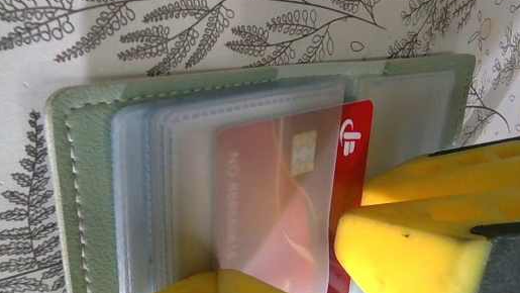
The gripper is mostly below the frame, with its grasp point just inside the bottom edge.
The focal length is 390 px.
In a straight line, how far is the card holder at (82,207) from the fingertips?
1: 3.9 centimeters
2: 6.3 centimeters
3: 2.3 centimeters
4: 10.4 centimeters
1
